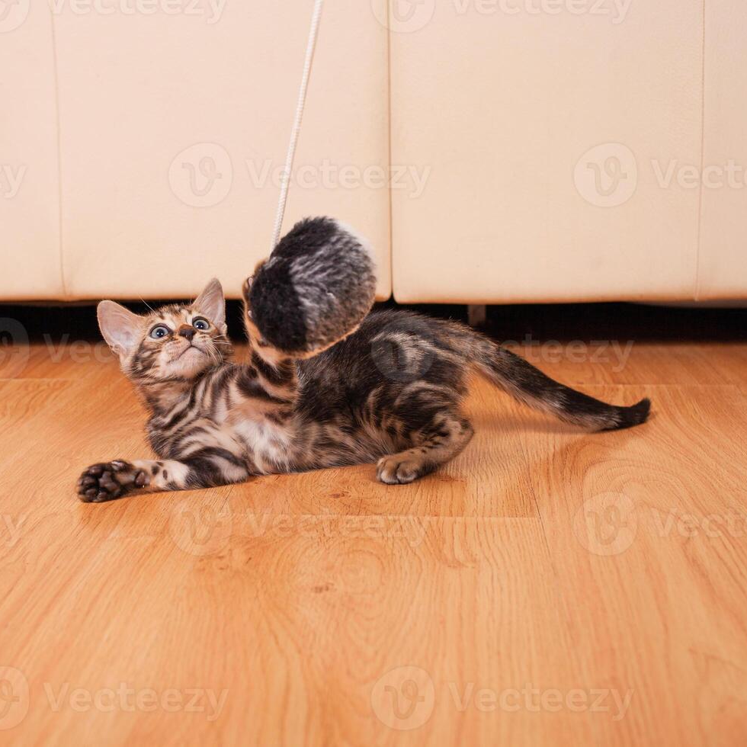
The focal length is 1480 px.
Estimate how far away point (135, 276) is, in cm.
121.4
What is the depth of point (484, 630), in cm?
71.8
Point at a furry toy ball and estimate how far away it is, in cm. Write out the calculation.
Pixel: (312, 288)
Edge pixels: (270, 344), (353, 233)
Apparent span = sqrt((353 - 270)**2 + (344 - 233)**2) = 139 px
Physical span ~ 7.3 cm
Depth = focal length * physical span / apparent span = 1480 * 7.3 / 139 = 77.7 cm
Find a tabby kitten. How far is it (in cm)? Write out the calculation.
Pixel: (310, 396)
Edge pixels: (145, 401), (646, 401)
Apparent span = 646 - 145 = 501 px
Physical span ~ 32.3 cm
Depth = focal length * physical span / apparent span = 1480 * 32.3 / 501 = 95.4 cm
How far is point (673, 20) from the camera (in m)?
1.120
